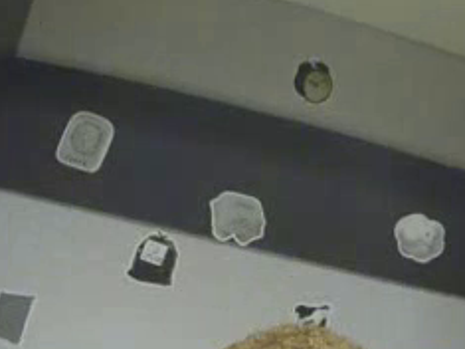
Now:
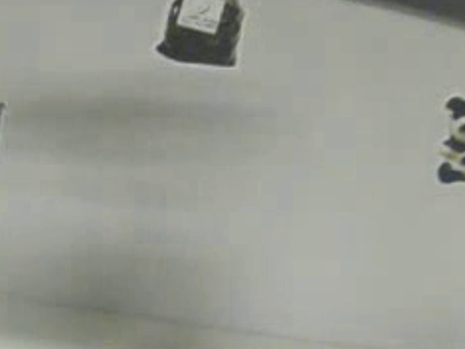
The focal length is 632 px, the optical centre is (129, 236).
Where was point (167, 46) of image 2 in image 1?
[133, 271]
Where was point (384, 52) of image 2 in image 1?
[258, 278]
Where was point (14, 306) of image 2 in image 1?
out of view
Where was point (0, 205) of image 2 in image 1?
out of view
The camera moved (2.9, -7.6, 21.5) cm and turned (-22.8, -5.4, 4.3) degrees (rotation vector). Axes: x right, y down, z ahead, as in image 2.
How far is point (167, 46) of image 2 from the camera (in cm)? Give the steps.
Same point in image 1: (133, 271)
Lens distortion: too large to triangulate
Depth ≈ 28.9 cm
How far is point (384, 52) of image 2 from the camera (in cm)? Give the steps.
Same point in image 1: (258, 278)
Lens distortion: too large to triangulate
Depth ≈ 27.7 cm
